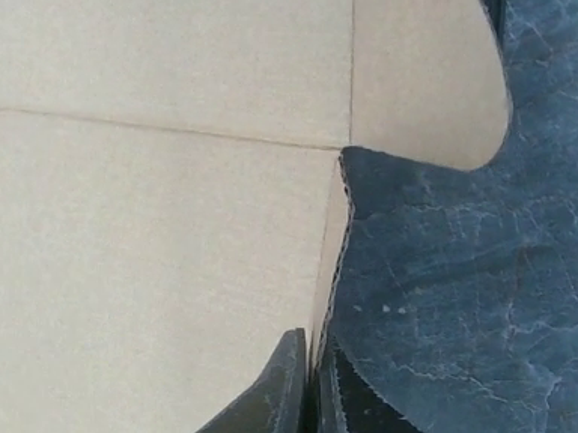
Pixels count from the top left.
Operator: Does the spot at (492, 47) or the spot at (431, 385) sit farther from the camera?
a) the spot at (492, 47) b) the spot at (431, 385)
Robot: b
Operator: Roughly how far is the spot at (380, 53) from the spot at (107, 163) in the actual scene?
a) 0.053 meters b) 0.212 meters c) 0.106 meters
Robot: c
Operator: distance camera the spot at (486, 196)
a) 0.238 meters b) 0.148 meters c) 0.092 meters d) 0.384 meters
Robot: a
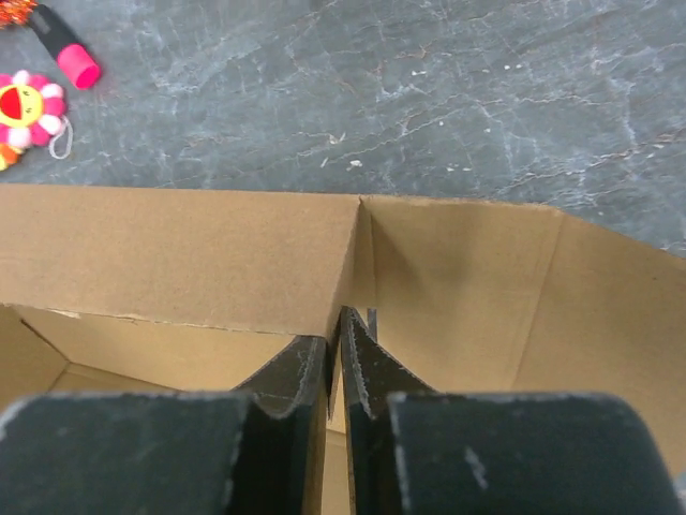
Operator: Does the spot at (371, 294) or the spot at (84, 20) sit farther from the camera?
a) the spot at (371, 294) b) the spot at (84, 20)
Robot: b
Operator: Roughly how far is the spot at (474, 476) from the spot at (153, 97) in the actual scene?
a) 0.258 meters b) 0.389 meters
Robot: b
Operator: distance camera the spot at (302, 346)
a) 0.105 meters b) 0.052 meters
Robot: a
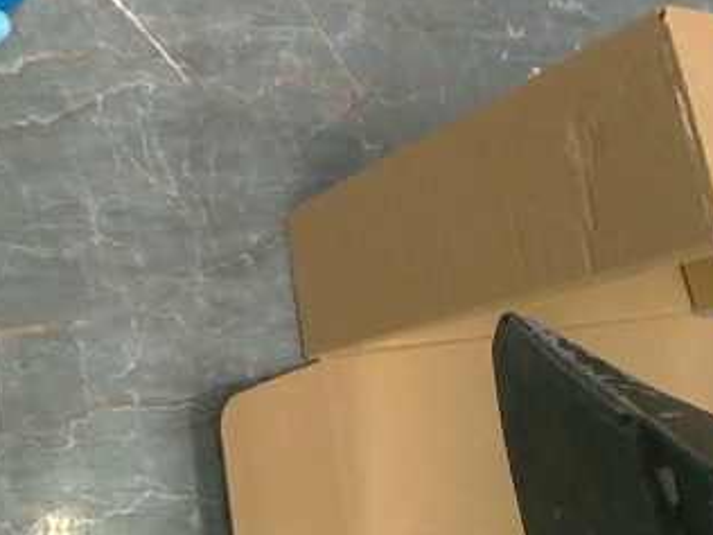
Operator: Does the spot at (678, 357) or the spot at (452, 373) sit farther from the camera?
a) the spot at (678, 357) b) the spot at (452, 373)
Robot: a
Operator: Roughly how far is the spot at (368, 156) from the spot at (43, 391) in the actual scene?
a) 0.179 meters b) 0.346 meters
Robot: a
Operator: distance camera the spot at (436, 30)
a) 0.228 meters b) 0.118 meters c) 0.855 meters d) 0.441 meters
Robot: d
